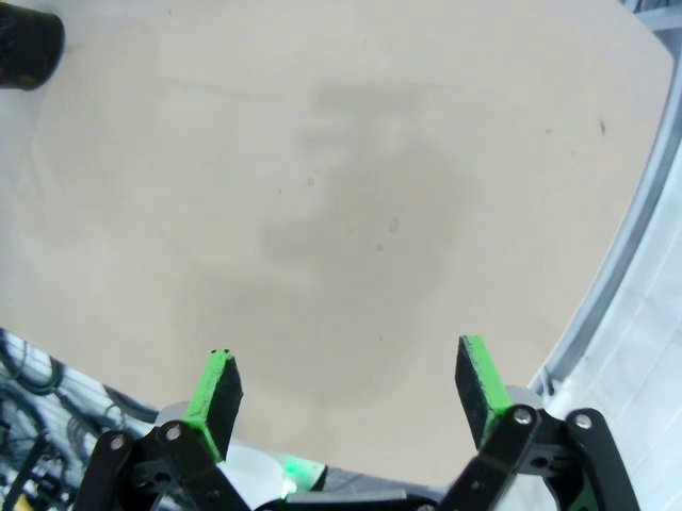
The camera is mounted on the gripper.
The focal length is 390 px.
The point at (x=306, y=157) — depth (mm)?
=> about 301 millimeters
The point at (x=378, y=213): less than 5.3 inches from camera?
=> no
